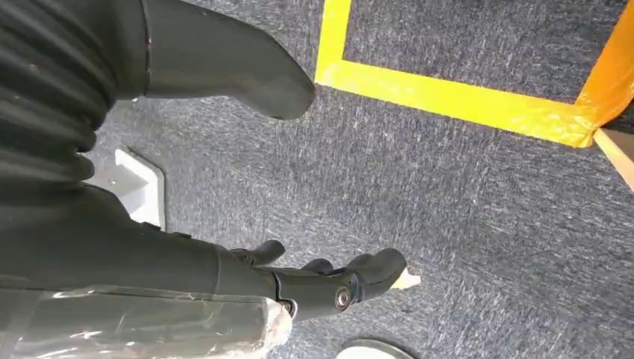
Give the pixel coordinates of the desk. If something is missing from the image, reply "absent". absent
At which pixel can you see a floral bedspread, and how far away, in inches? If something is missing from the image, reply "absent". absent
Which of these is closer to the viewer: point (395,330) or point (519,179)? Point (519,179).
Please estimate how far the carpet at (463,209) lies from point (502,315). If something is missing from the image, reply "absent". 8.9 inches.
Point (371,117) and point (152,177): which one is nearer to the camera? Point (371,117).
